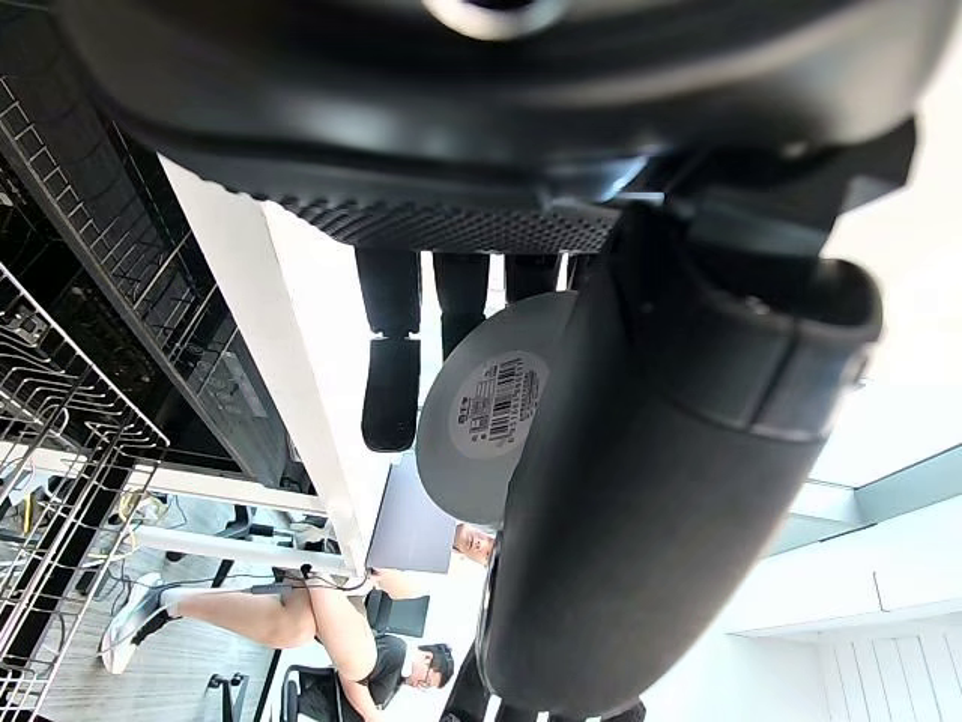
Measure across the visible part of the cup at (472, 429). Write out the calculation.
Real size ~ 6.0 cm
Endpoints: (445, 512), (514, 302)
Size in pixels = sqrt((514 - 445)**2 + (512 - 302)**2) = 221 px
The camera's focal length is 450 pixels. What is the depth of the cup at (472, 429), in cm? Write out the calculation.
Distance from the camera = focal length * real size / size in pixels = 450 * 6.0 / 221 = 12.2 cm
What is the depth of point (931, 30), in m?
0.036
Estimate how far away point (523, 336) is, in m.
0.121
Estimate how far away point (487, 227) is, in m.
0.091
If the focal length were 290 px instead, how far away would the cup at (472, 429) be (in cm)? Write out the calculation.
Distance from the camera = focal length * real size / size in pixels = 290 * 6.0 / 221 = 7.9 cm
